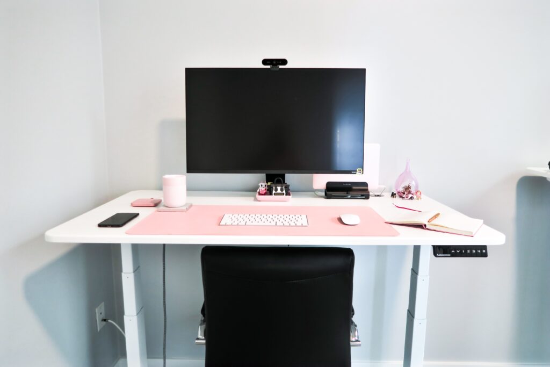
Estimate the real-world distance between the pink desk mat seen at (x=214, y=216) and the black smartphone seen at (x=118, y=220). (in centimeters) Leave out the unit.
30.1
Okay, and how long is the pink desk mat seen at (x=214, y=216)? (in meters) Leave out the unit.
0.830
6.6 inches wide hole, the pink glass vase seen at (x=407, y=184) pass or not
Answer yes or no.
Yes.
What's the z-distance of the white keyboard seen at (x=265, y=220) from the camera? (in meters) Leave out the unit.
1.413
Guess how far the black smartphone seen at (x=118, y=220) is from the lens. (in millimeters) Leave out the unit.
1393
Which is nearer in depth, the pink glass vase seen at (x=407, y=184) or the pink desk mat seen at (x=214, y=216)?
pink desk mat
